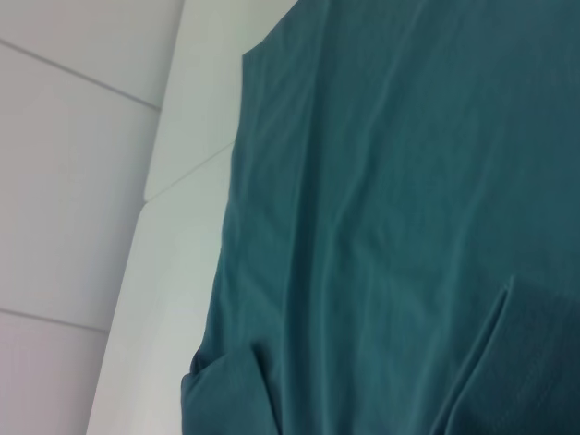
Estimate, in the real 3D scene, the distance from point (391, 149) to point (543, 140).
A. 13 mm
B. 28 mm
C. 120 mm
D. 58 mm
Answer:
C
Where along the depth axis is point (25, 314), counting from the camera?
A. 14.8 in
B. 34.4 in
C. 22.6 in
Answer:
B
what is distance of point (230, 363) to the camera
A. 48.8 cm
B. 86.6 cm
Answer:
A
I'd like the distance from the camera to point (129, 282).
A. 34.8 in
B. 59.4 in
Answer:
A
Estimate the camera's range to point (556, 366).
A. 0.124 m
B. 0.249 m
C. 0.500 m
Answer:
B
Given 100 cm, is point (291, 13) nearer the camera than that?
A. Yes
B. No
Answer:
A
